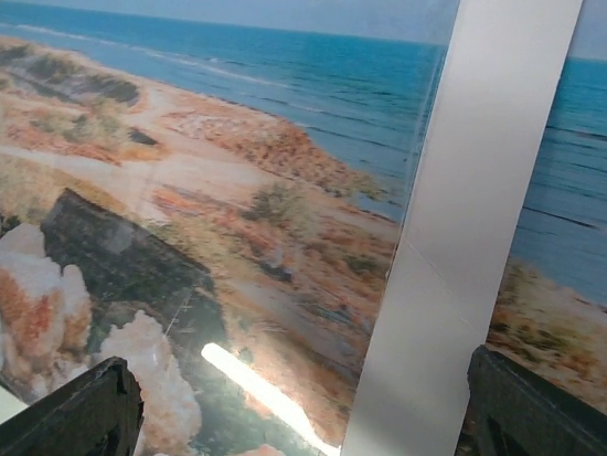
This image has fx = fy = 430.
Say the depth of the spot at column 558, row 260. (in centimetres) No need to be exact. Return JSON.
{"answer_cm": 9}
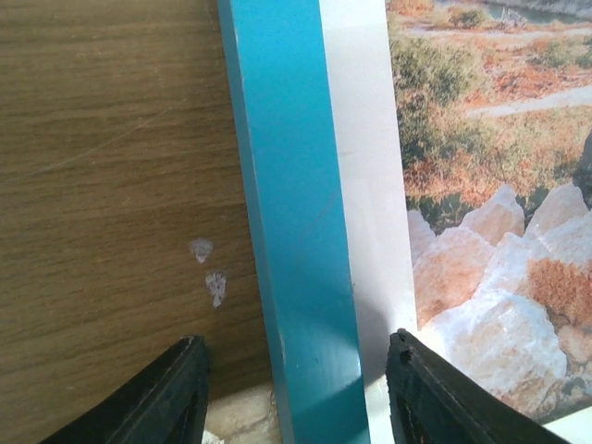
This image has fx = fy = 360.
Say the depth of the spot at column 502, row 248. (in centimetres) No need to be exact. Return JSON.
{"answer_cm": 11}
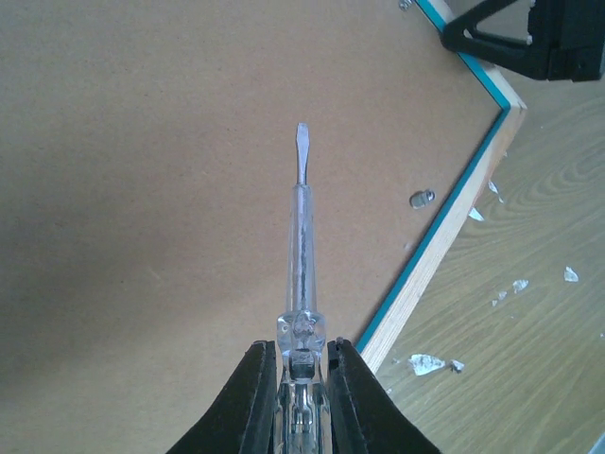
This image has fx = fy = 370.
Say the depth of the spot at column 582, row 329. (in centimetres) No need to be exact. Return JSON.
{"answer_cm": 31}
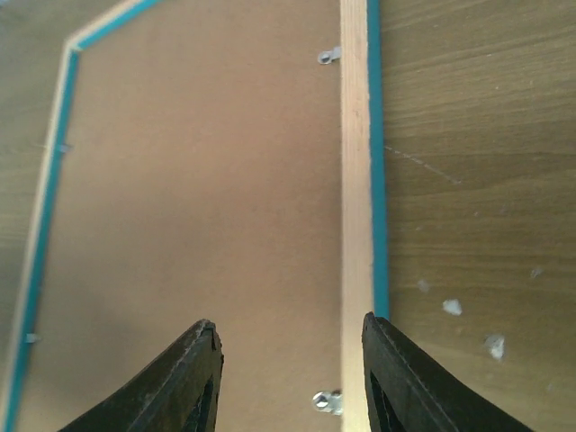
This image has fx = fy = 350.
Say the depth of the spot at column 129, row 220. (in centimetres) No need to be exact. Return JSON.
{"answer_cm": 28}
